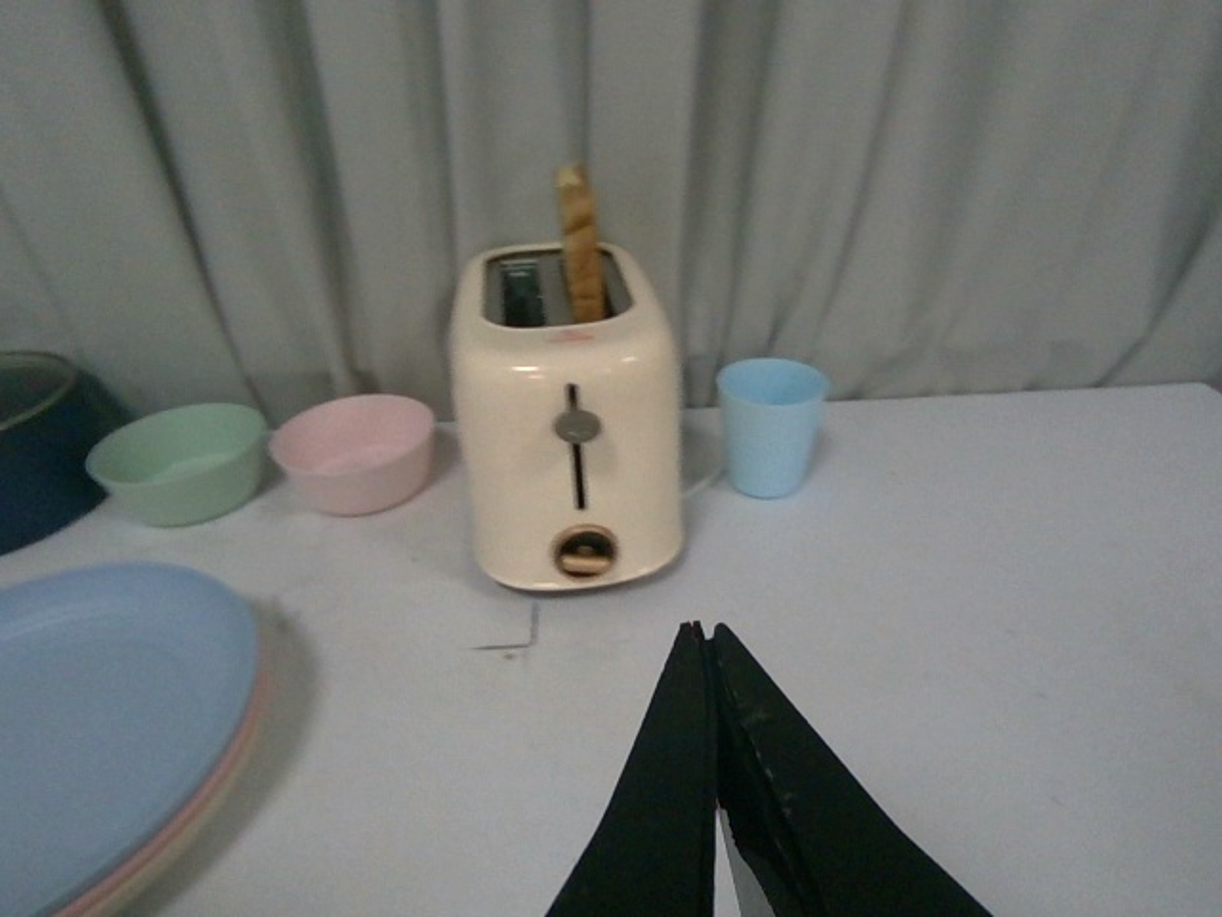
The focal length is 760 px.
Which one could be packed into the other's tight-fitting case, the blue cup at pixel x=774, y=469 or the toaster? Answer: The blue cup.
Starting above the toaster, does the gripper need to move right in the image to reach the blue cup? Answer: Yes.
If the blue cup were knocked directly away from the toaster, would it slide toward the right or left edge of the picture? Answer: Right.
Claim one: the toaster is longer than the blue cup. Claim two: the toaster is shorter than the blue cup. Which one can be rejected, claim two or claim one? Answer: Claim two.
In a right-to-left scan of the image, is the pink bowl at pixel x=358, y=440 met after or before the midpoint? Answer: After.
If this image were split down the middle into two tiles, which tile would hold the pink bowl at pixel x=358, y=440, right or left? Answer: Left.
